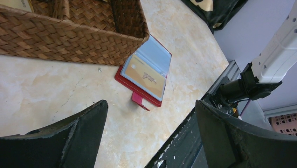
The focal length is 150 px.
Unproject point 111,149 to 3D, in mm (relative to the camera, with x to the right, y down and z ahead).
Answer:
(-54, 90, 206)

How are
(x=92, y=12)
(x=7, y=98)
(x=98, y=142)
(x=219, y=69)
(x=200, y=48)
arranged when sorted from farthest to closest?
1. (x=219, y=69)
2. (x=200, y=48)
3. (x=92, y=12)
4. (x=7, y=98)
5. (x=98, y=142)

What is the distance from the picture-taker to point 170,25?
444mm

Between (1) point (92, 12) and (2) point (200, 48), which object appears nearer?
(1) point (92, 12)

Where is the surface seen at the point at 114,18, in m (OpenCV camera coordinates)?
(-0.073, -0.130, 0.298)

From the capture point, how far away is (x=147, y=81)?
28.3cm

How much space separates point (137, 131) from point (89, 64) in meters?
0.129

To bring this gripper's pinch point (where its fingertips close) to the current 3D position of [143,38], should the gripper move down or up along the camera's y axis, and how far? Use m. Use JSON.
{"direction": "up", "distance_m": 0.081}

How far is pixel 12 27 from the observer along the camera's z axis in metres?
0.133

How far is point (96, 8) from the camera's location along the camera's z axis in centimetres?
27.8

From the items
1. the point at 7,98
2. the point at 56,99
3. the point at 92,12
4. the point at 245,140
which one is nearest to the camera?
the point at 245,140

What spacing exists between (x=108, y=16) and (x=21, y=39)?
6.89 inches

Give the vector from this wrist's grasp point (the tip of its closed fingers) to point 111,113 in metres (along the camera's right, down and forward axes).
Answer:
(-0.059, 0.025, 0.076)

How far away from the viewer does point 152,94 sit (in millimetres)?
280

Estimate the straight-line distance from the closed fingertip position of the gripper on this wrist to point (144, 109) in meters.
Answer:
0.123

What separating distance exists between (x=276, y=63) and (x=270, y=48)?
0.116 ft

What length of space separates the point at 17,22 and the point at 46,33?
2.3 centimetres

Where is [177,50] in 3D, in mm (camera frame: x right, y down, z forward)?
(74, -93, 419)

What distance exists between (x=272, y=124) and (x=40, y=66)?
921 millimetres

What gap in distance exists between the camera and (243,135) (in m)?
0.072

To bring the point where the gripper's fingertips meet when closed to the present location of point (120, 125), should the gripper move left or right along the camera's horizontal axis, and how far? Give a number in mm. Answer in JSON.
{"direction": "left", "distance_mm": 46}

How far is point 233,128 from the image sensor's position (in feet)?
0.268

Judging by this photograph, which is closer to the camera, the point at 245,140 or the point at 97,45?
the point at 245,140

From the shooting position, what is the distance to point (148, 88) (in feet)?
0.915

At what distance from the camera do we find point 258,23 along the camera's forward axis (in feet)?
2.074

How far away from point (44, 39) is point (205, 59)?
0.474m

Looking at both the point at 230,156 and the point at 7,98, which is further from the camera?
the point at 7,98
